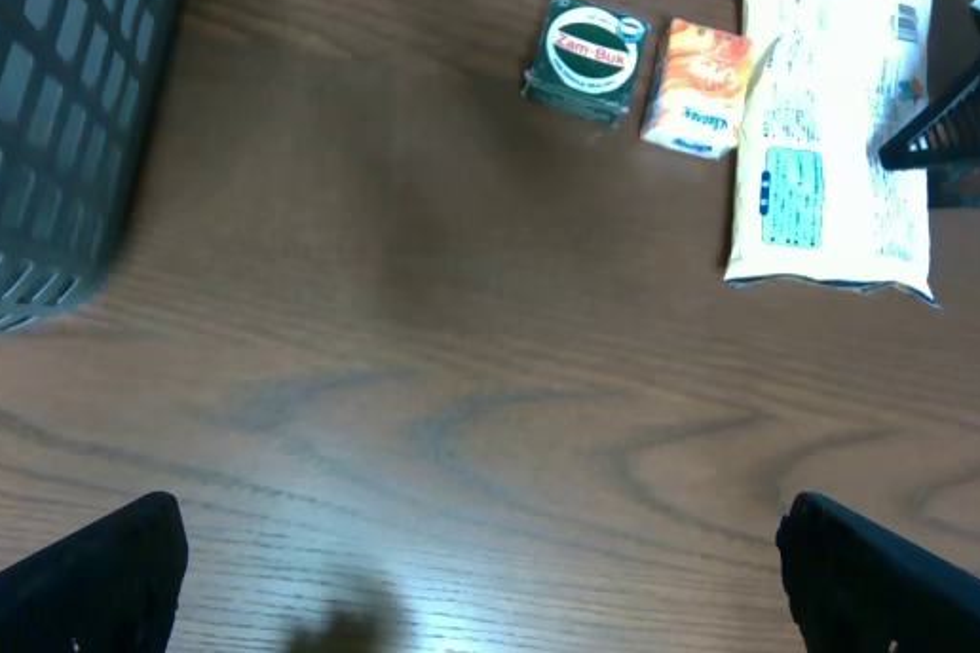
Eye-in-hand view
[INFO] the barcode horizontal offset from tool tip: right: 264 mm
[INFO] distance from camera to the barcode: 377 mm
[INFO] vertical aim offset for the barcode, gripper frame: up: 66 mm
